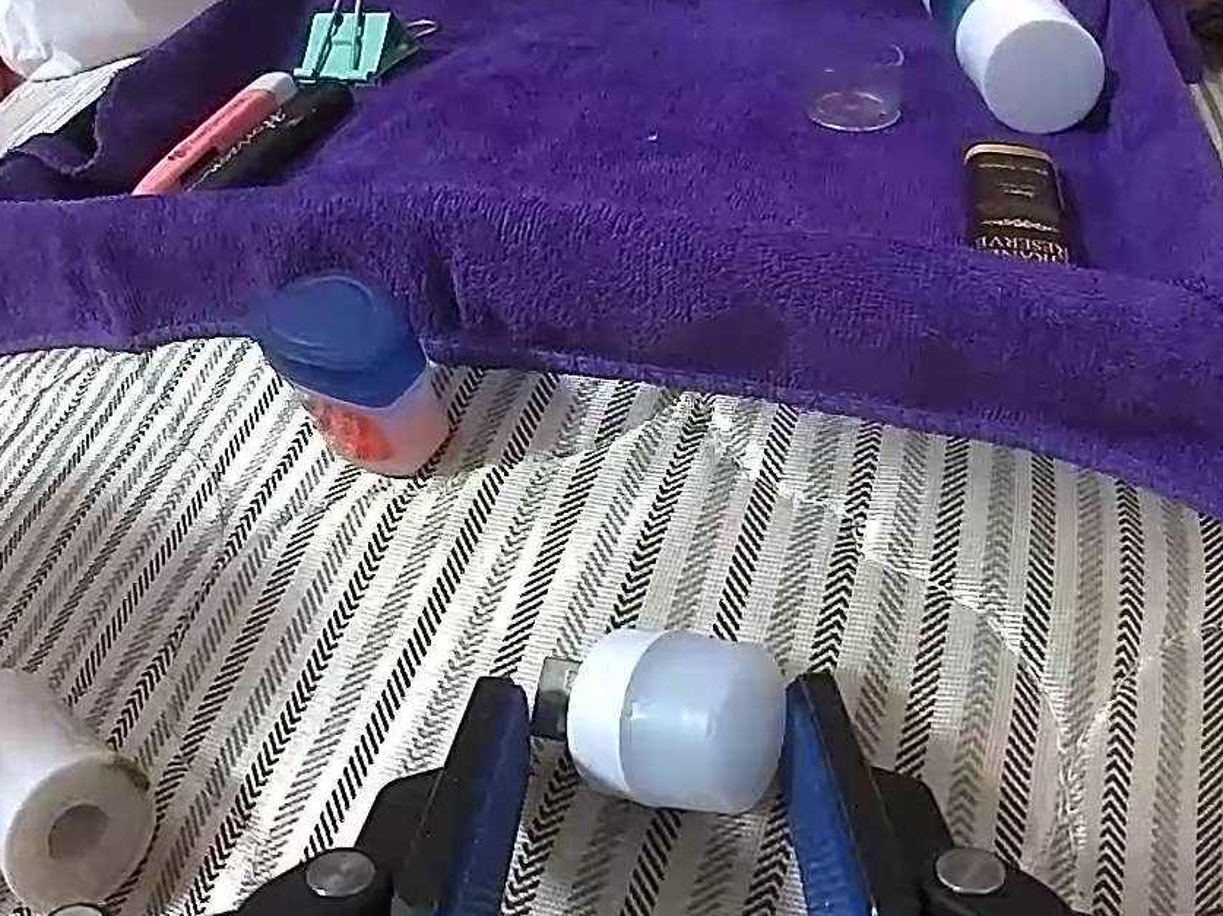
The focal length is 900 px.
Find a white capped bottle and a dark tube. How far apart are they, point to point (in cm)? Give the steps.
White capped bottle: pixel (681, 719), depth ~ 10.7 cm
Dark tube: pixel (276, 138), depth ~ 24.2 cm
Offset across the image ~ 17.7 cm
Depth offset = 24.2 - 10.7 = 13.5 cm
Straight-line distance = sqrt(offset across the image**2 + depth offset**2) = sqrt(17.7**2 + 13.5**2) = 22.3 cm
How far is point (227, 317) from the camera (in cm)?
19.3
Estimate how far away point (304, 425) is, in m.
0.179
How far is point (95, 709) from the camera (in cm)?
13.8
